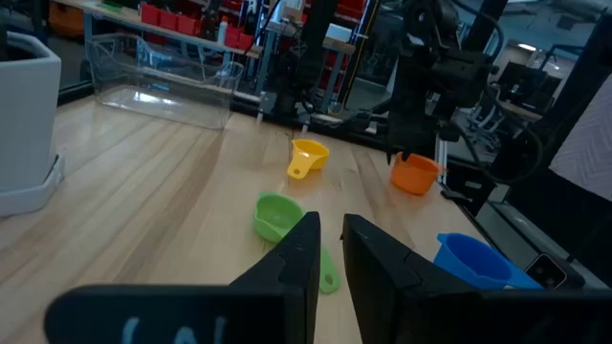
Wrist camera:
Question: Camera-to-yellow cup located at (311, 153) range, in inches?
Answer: ~20.6 inches.

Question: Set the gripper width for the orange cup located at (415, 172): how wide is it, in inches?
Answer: ~3.2 inches.

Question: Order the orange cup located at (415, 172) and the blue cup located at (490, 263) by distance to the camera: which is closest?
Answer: The blue cup.

